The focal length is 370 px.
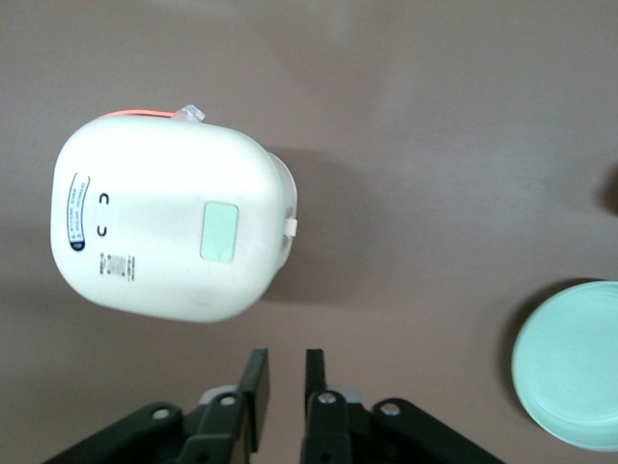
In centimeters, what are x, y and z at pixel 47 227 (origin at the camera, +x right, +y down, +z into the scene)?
(-35.0, -0.7, 48.6)

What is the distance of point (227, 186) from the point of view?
27.6cm

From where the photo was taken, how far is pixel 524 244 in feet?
1.436

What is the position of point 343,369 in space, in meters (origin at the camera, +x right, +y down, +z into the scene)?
(0.038, 0.174, 0.471)

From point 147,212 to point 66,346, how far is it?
34.9cm

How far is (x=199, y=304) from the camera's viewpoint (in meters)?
0.294

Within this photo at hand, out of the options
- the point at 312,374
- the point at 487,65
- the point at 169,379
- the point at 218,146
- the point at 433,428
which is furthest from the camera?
the point at 169,379

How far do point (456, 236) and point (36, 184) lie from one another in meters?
0.539

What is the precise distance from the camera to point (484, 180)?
435 mm

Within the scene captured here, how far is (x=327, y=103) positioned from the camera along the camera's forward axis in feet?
1.450

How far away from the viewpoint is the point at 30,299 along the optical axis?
1.632 ft

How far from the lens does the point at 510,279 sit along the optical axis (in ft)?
1.453

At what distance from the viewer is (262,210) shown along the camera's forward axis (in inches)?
11.11

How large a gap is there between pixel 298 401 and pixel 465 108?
0.415 metres

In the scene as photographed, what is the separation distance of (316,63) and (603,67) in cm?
32.2

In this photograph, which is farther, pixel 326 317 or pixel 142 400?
pixel 142 400

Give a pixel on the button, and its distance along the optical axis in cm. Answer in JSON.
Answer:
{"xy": [220, 230], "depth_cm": 27.8}

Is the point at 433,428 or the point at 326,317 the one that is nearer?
the point at 433,428
